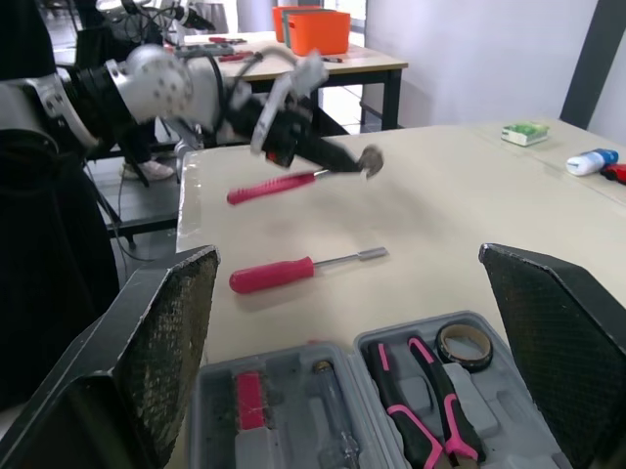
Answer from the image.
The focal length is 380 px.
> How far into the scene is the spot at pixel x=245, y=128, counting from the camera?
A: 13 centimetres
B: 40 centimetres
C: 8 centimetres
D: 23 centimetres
B: 40 centimetres
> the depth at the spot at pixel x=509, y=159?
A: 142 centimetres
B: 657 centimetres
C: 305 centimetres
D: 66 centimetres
D: 66 centimetres
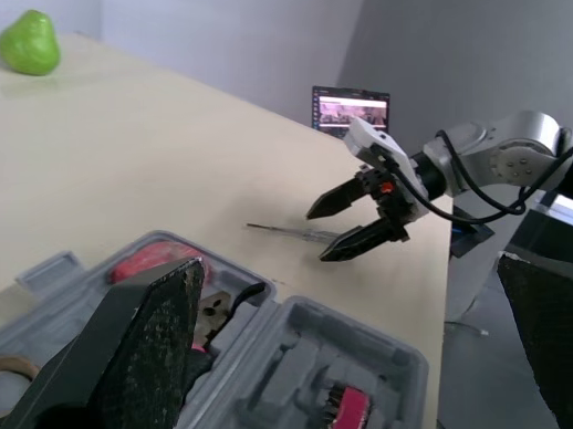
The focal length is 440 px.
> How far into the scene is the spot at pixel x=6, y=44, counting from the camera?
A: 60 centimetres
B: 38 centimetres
A: 60 centimetres
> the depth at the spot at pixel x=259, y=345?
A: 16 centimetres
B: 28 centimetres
B: 28 centimetres
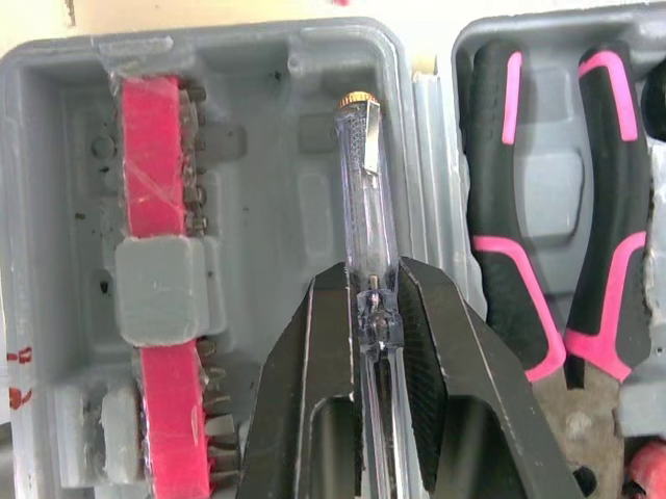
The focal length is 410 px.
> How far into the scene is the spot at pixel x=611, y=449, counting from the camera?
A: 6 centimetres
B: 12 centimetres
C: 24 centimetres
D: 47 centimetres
B: 12 centimetres
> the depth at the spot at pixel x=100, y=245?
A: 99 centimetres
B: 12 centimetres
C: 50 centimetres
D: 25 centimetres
B: 12 centimetres
